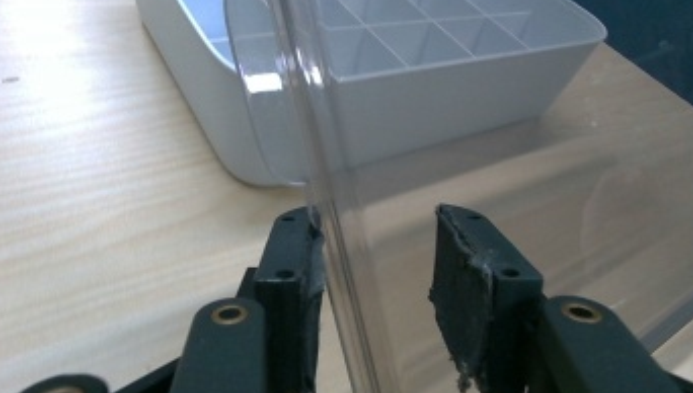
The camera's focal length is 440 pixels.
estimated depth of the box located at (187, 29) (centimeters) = 23.6
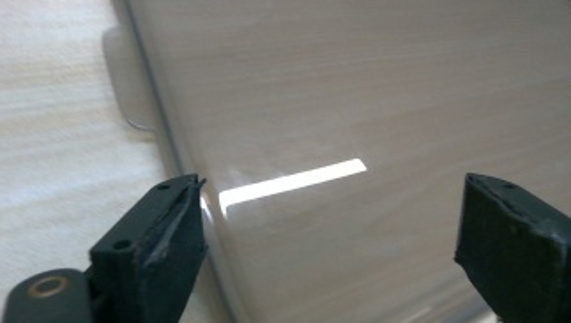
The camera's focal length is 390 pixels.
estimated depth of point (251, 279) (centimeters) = 13.3
